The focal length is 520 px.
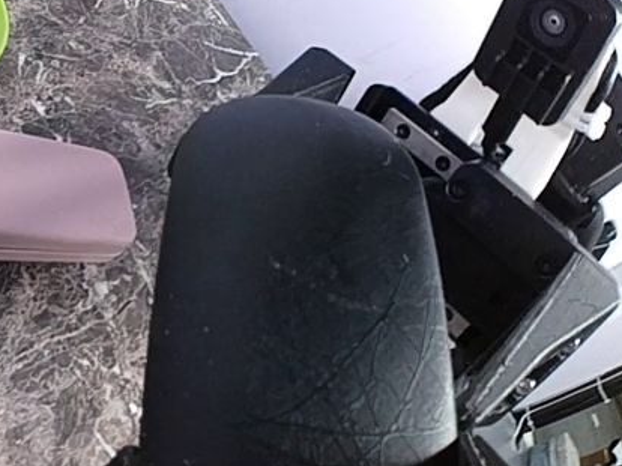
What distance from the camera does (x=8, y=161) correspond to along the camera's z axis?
24.8 centimetres

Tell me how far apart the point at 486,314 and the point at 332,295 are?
0.354 feet

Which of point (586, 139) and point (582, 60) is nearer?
point (582, 60)

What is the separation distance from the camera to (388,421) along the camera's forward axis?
8.4cm

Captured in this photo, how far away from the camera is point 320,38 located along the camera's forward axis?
70.9 cm

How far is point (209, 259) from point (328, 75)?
10.1 cm

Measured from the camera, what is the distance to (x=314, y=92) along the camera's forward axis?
164mm

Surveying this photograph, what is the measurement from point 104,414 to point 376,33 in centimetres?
59.8

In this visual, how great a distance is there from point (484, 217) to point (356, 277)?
91mm

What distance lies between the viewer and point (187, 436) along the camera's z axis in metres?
0.08

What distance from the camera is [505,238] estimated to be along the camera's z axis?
0.17 metres

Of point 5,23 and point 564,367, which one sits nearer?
point 5,23

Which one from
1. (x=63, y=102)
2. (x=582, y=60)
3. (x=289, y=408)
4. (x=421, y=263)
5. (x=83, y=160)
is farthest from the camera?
(x=63, y=102)

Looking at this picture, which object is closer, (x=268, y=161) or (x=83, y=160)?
(x=268, y=161)

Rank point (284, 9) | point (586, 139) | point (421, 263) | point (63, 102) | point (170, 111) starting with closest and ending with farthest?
point (421, 263)
point (586, 139)
point (63, 102)
point (170, 111)
point (284, 9)

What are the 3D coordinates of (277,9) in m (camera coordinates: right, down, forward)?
(-0.049, -0.331, 0.716)

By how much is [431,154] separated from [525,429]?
28.81 inches

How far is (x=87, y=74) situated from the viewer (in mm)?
377

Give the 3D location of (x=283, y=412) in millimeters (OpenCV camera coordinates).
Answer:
(-4, 29, 81)

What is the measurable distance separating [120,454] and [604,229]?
0.29 meters

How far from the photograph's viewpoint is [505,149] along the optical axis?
181mm

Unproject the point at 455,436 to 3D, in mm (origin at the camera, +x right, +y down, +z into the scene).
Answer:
(28, 39, 91)

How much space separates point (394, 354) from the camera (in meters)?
0.09
